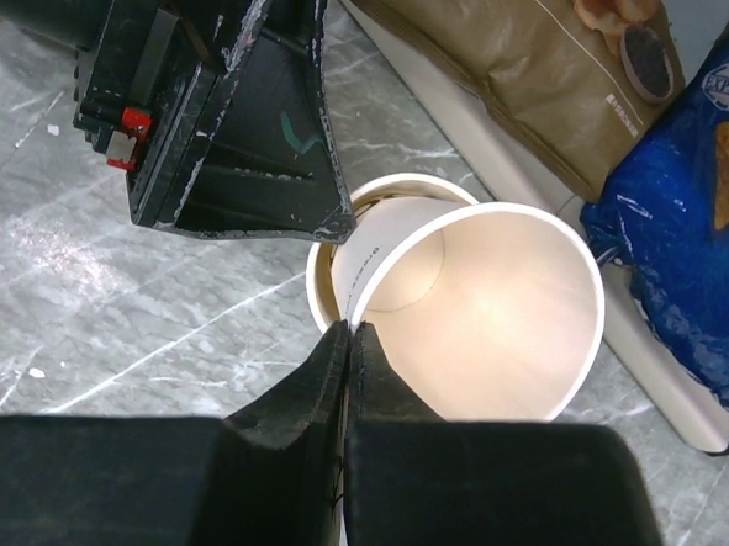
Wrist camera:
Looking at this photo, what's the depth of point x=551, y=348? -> Roughly 17.3 centimeters.
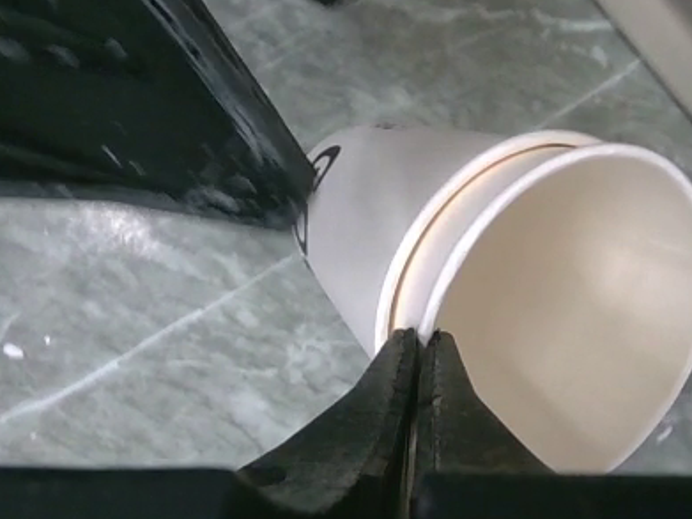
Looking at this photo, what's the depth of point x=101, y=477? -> Roughly 3.5 centimeters.
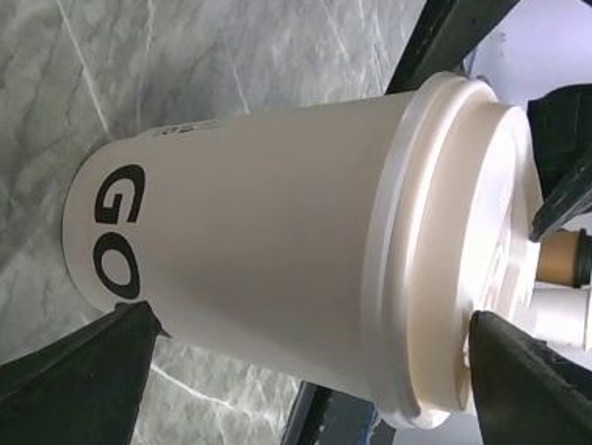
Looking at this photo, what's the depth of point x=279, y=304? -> Roughly 13.9 centimeters.
